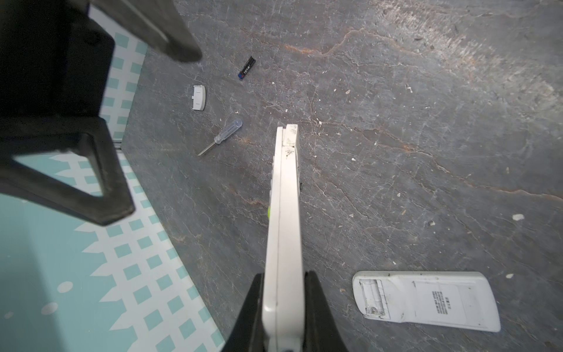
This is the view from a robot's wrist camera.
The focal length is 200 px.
The white battery cover located at 198,97 has a depth from the camera of 43.8 cm.
The screwdriver located at 222,135 is at a depth of 40.0 cm.
Between the surface at 352,45 and the surface at 296,88, the nearer to the camera turns out to be the surface at 352,45.
Between the surface at 296,88 and the white battery cover located at 198,97, the distance is 24.5 cm.
The depth of the surface at 395,325 is 27.0 cm.
From the viewpoint of this photo, the surface at 484,255 is 21.8 cm away.
